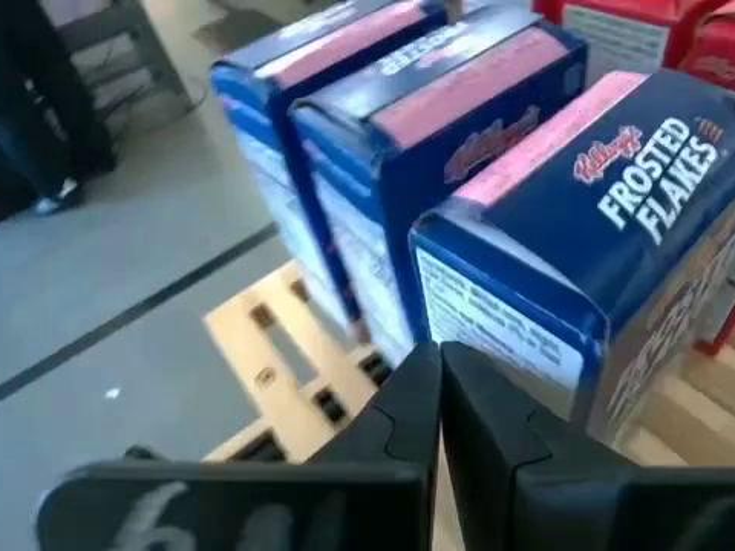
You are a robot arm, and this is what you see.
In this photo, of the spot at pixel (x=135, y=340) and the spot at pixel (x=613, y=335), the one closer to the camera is the spot at pixel (x=613, y=335).
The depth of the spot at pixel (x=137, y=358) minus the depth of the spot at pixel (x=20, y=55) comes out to -0.40 meters.
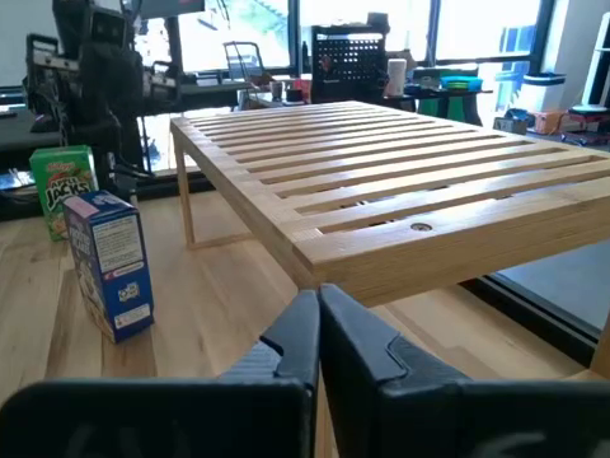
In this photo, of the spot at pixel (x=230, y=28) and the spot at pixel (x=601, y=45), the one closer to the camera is the spot at pixel (x=230, y=28).
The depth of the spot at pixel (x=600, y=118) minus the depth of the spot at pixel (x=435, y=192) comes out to 3.67 meters.
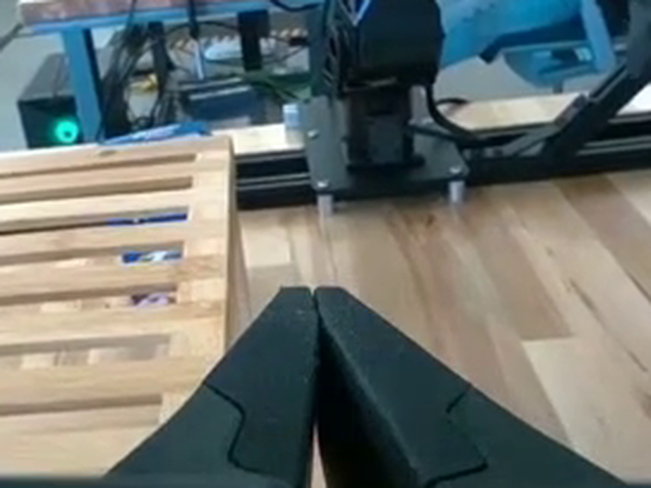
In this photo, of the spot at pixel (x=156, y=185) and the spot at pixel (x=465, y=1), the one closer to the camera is the spot at pixel (x=156, y=185).
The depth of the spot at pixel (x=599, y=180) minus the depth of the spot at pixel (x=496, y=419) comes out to 0.59 meters.
